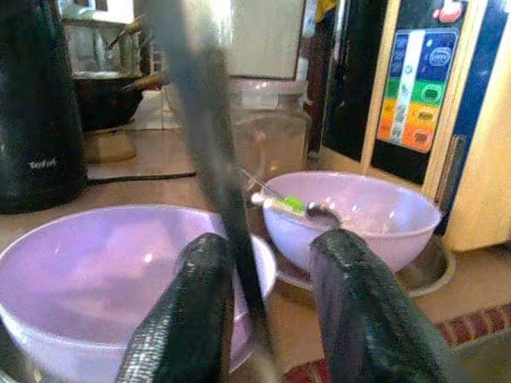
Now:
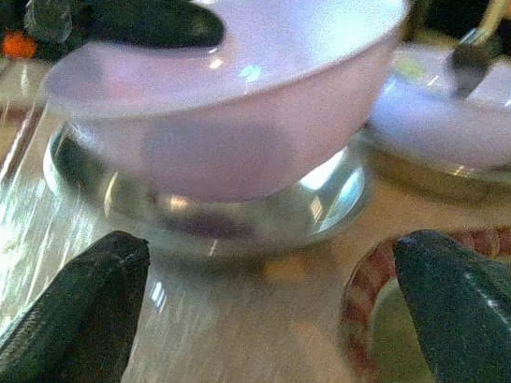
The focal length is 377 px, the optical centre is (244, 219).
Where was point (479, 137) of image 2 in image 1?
hidden
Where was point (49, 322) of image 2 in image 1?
on the gripper
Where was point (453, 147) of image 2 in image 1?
hidden
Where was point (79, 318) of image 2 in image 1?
on the gripper
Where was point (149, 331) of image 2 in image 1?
out of view
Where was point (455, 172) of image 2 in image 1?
hidden
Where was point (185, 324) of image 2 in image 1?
out of view
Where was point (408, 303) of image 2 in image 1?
on the gripper
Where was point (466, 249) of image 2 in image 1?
on the gripper
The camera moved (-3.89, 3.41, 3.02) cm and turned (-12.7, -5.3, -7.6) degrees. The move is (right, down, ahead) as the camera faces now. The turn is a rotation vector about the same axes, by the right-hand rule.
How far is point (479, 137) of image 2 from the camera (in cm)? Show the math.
In image 1: hidden, so can't triangulate
Depth ≈ 22.1 cm
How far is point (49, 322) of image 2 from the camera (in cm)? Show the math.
In image 1: it moves with the camera, so can't triangulate
Depth ≈ 5.9 cm
